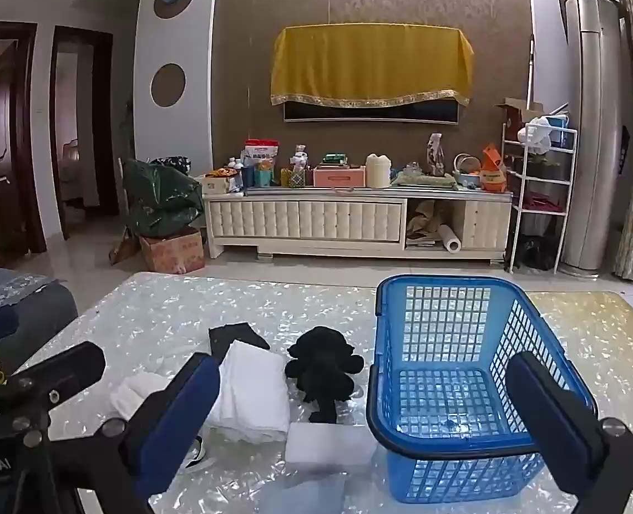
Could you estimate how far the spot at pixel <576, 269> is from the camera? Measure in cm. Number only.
149.7

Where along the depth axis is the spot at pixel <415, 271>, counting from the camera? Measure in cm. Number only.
166.8

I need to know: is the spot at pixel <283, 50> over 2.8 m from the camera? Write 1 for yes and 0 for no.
0

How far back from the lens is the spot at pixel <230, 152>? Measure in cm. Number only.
207.5

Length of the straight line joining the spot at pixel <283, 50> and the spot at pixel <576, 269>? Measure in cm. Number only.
210.3

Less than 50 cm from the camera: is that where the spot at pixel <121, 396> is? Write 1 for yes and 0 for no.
1

